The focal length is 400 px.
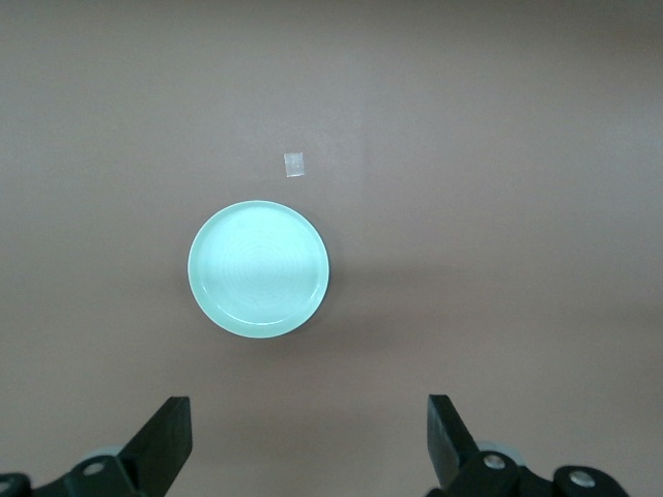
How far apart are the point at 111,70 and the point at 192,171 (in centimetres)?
15.7

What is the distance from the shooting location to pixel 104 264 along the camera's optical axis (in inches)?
21.01

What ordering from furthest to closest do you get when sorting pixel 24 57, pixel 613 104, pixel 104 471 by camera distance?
pixel 613 104 > pixel 24 57 > pixel 104 471

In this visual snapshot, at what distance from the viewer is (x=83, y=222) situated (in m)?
0.53

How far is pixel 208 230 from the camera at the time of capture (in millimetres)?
531

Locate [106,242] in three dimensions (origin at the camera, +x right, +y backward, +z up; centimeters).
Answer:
(-30.4, -53.0, 1.4)

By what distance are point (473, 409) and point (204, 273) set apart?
1.426ft

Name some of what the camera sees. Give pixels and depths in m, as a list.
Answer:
- green plate (258, 269): 0.546 m

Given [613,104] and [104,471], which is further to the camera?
[613,104]

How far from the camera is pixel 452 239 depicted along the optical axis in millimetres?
554

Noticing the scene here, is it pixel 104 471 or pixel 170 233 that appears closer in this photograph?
pixel 104 471

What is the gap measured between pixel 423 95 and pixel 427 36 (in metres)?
0.07

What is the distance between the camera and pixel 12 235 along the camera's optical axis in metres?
0.52

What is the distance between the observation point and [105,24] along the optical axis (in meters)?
0.49

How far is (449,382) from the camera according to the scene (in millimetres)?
582

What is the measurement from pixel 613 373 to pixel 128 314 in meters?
0.71

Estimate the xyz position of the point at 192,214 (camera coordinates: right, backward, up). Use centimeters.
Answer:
(-18.9, -53.1, 5.1)

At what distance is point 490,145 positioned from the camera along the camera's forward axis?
538 mm
